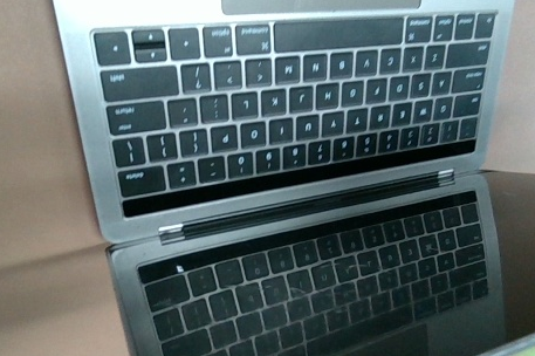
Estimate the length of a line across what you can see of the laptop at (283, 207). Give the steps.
True span ≈ 23.6 cm
Edge pixels: (96, 207), (491, 207)
Span in pixels = 491 - 96 = 395 px
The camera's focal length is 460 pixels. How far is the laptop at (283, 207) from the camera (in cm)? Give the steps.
Depth = focal length × true span / span in pixels = 460 × 23.6 / 395 = 27.5 cm
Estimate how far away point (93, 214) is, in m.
0.270
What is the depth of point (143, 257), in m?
0.254
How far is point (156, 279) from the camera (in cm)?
22.3
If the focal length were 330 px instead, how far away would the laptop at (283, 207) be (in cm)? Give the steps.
Depth = focal length × true span / span in pixels = 330 × 23.6 / 395 = 19.7 cm
